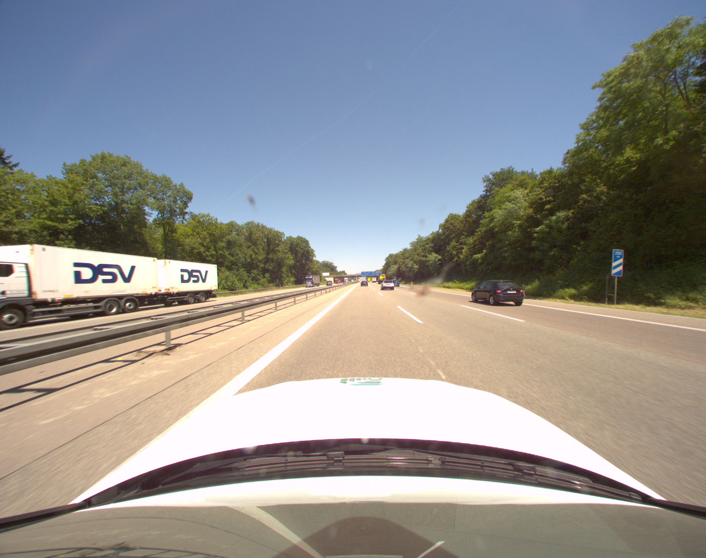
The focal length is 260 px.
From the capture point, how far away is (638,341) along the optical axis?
6.17 meters

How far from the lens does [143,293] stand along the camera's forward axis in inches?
767

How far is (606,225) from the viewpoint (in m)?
19.4

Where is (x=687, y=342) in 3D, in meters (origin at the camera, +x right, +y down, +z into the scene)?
(7.43, 1.46, 5.96)

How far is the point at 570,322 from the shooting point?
8.96 metres

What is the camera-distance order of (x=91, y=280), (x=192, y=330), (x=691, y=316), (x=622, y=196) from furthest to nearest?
(x=622, y=196) → (x=91, y=280) → (x=691, y=316) → (x=192, y=330)

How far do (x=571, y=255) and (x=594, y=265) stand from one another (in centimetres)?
311

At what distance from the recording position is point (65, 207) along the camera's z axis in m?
38.1

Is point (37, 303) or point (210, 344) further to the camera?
point (37, 303)

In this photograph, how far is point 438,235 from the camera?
229 ft

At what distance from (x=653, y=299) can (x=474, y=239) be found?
2833 cm

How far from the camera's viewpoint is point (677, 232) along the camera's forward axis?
15.1 metres

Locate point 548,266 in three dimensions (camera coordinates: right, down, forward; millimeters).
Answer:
(18548, -1040, 25664)

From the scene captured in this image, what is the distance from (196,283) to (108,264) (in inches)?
352

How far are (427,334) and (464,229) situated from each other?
49.9 m

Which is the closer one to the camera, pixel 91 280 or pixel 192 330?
pixel 192 330

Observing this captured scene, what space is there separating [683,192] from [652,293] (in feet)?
21.9

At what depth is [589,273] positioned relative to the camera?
20161mm

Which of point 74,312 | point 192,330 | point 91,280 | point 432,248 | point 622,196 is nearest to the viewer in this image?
point 192,330

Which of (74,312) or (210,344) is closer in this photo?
(210,344)

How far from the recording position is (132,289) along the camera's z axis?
732 inches

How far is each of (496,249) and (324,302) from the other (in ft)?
96.9

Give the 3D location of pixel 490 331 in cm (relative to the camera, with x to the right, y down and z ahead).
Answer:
(381, 154, 761)
